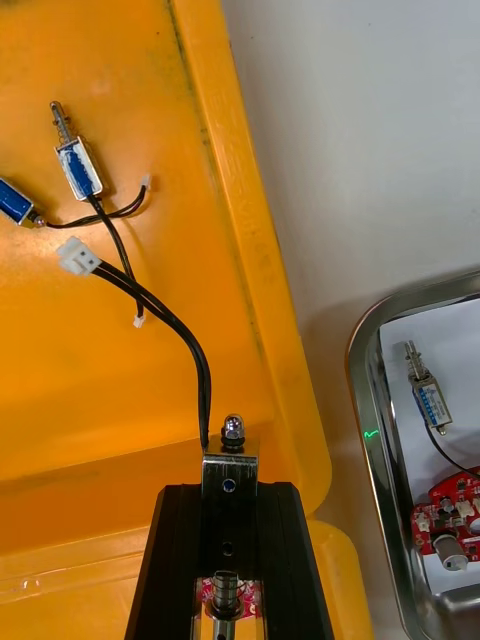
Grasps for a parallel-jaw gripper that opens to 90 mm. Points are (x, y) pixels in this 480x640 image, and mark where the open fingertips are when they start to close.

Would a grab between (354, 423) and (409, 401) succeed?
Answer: No

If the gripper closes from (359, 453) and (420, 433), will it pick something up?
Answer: No

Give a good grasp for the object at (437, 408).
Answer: [[392, 398], [450, 379]]

